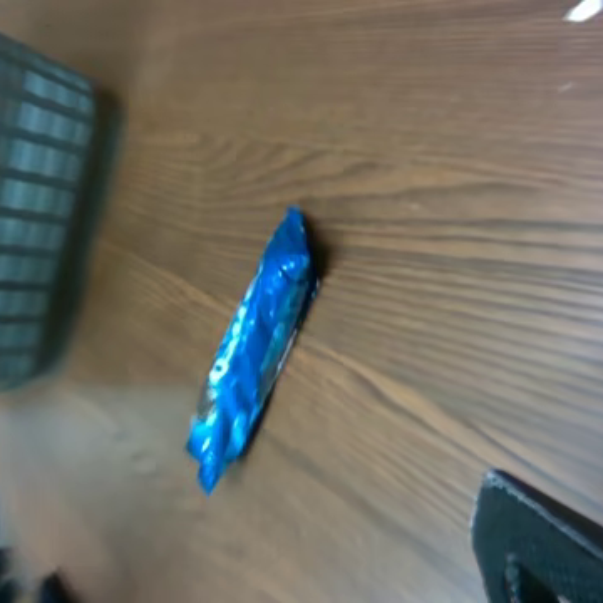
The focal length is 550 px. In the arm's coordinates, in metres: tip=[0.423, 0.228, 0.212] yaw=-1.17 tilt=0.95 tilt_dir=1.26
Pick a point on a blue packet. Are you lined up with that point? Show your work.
Blue packet: at (260, 335)
Where the gripper would land if lowered vertically: (582, 424)
Offset right in the picture ≈ -0.165 m
Offset up in the picture ≈ 0.046 m
Picture right, in the arm's axes = (cos(yaw), sin(yaw)) = (cos(-1.17), sin(-1.17)) = (0.390, -0.921)
Picture up, in the arm's axes = (-sin(yaw), cos(yaw)) = (0.921, 0.390)
Move = offset right × picture right + offset up × picture up = -0.165 × (0.390, -0.921) + 0.046 × (0.921, 0.390) = (-0.022, 0.170) m
New position = tip + move = (0.423, 0.228) + (-0.022, 0.170) = (0.401, 0.398) m
Length of the move = √((-0.022)² + 0.170²) = 0.171 m
Lined up (within 0.02 m)? 0.171 ≥ 0.02, so no
